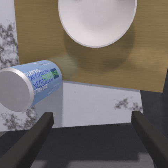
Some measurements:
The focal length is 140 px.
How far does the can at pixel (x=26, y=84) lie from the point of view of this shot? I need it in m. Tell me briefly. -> About 0.218 m from the camera.
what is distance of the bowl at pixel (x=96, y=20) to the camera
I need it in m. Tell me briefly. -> 0.265 m from the camera.
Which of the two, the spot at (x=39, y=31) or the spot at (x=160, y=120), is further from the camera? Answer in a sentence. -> The more distant is the spot at (x=160, y=120).
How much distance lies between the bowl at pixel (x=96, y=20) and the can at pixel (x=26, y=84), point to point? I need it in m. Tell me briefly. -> Close to 0.168 m.
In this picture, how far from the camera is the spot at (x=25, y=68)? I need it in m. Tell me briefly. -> Estimated at 0.235 m.
